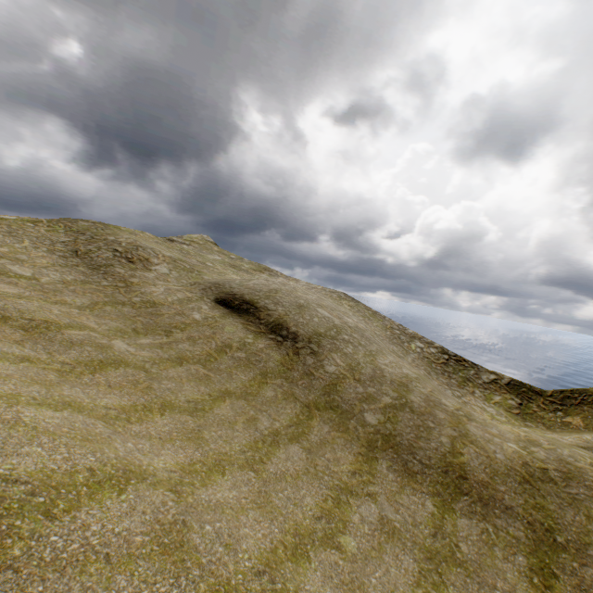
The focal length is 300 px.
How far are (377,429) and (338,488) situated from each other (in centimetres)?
426

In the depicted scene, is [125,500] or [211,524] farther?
[211,524]

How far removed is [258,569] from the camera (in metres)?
6.14

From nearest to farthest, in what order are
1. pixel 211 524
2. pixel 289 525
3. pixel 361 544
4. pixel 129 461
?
pixel 211 524
pixel 129 461
pixel 289 525
pixel 361 544

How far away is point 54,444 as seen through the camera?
5.99 m

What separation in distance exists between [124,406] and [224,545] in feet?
18.2

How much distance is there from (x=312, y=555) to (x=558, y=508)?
10764 mm

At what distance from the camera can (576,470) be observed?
537 inches

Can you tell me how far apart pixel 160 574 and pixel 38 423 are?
3970 mm

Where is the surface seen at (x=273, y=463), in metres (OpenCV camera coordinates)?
(-0.78, 5.76, 10.22)

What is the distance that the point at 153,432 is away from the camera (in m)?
8.98

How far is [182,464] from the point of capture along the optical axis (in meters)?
8.13

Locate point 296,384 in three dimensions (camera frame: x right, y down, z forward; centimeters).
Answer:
(2, 464, 1573)

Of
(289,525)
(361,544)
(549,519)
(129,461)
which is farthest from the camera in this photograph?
(549,519)

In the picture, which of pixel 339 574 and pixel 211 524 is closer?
pixel 211 524

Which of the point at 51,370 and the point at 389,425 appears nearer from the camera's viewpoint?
the point at 51,370

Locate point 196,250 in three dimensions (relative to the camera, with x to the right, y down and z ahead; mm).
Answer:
(-15138, -6971, 45062)

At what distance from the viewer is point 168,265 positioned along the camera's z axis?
27.1 m

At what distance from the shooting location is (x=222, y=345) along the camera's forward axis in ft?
57.2

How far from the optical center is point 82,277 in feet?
62.2

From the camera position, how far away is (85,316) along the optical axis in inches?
583

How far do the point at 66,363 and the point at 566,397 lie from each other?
41986mm

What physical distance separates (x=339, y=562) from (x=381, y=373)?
12.0 m
